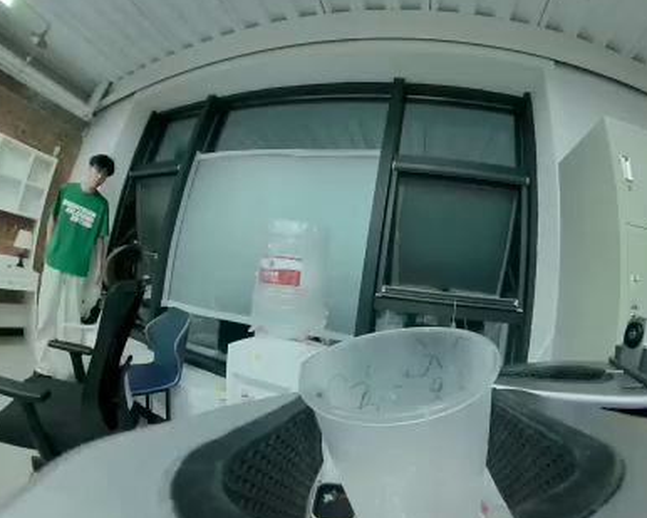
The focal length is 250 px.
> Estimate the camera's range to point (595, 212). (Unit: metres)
about 0.563 metres
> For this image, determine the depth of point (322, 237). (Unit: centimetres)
about 98.3 centimetres
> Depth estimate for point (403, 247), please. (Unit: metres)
about 1.540 metres
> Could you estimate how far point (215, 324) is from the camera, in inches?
about 77.8 inches
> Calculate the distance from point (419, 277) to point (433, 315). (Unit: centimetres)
about 32.1 centimetres
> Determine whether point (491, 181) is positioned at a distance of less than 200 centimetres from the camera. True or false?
true
